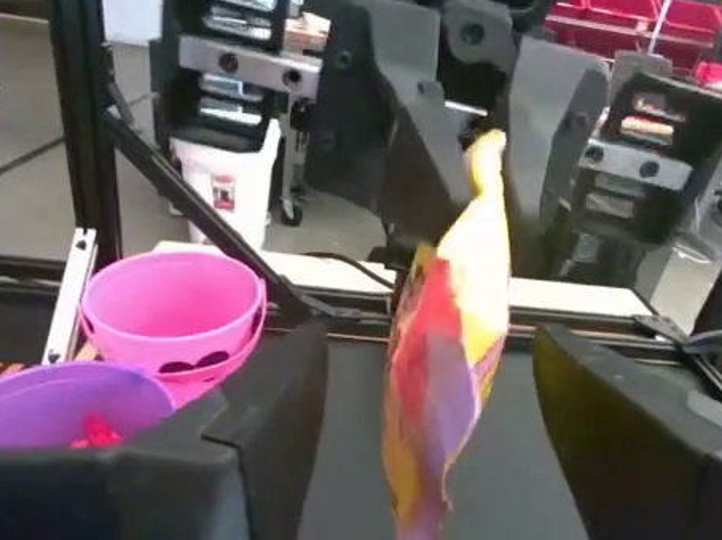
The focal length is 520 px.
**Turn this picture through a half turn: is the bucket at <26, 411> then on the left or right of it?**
right

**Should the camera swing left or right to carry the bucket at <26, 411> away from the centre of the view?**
right

